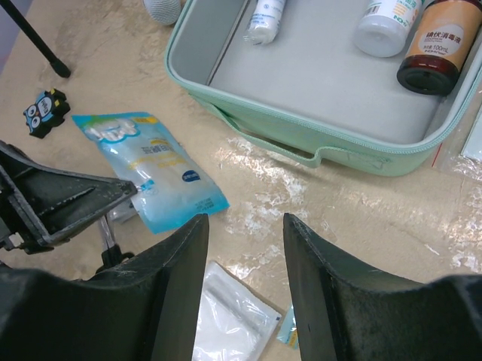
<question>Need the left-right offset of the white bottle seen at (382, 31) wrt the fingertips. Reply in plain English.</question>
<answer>Estimate: 11.7 centimetres right.</answer>
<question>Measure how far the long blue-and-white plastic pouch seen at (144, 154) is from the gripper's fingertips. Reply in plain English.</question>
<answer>19.3 centimetres in a straight line.</answer>
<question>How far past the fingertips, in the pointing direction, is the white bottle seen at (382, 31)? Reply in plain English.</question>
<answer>17.9 centimetres.</answer>
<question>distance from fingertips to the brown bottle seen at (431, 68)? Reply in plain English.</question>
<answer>The fingertips are 19.7 centimetres from the brown bottle seen at (431, 68).</answer>
